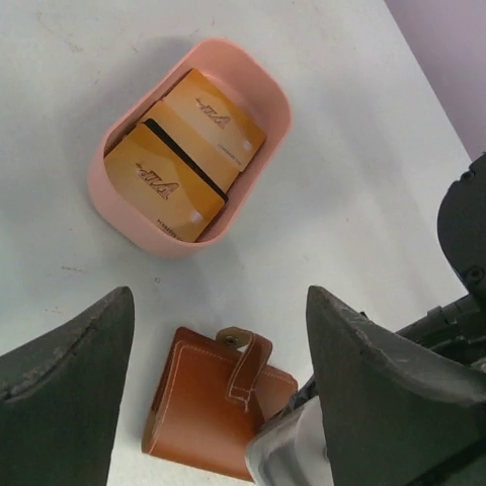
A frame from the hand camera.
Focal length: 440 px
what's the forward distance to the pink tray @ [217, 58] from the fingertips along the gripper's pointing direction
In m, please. 0.273 m from the fingertips.
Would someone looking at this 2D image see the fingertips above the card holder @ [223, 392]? Yes.
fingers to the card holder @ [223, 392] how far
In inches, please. About 5.8 in.
